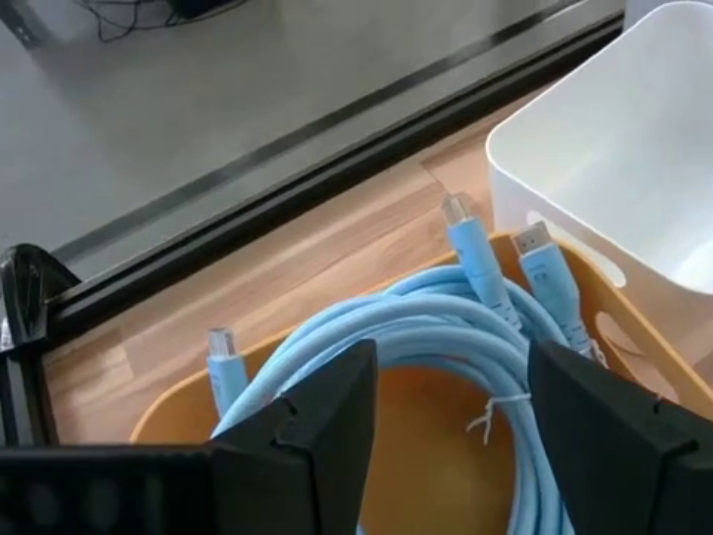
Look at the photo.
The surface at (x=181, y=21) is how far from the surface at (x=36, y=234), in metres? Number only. 1.22
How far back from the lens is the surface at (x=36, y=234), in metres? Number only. 1.68
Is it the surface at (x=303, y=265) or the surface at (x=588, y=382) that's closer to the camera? surface at (x=588, y=382)
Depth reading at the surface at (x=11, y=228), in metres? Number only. 1.71
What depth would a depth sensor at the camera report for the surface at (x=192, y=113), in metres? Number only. 1.90
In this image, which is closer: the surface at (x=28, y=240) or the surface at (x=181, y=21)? surface at (x=28, y=240)
